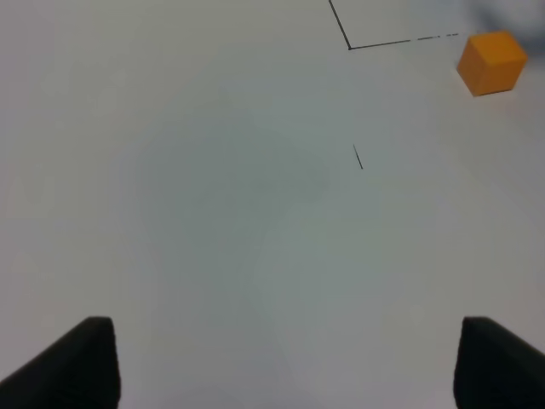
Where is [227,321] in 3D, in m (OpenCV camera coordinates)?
(-0.033, 0.075, 0.340)

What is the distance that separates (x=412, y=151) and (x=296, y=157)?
0.097 meters

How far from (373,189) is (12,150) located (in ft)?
0.980

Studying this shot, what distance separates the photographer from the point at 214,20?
542mm

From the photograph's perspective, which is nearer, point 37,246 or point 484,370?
point 484,370

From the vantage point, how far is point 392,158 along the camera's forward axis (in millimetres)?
426

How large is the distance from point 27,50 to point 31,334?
0.307 meters

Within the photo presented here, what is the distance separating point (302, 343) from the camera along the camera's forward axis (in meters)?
0.331

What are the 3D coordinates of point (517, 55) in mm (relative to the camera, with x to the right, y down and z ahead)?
(204, -129, 443)

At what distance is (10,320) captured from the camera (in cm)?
34.1

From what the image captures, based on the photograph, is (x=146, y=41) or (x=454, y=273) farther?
(x=146, y=41)

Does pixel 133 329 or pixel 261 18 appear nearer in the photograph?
pixel 133 329

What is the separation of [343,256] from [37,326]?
209 mm

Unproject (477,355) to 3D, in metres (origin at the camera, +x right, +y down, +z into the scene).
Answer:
(0.041, 0.031, 0.108)

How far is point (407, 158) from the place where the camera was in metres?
0.427

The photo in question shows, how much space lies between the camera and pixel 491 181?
411 millimetres

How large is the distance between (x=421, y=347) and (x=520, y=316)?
72mm

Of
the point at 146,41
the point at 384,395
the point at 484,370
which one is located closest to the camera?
the point at 484,370

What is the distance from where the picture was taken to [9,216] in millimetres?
392

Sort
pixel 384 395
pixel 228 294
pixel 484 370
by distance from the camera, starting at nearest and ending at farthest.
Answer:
pixel 484 370
pixel 384 395
pixel 228 294

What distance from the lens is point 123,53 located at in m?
0.509

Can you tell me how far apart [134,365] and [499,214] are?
0.281 metres

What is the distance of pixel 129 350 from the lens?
329mm
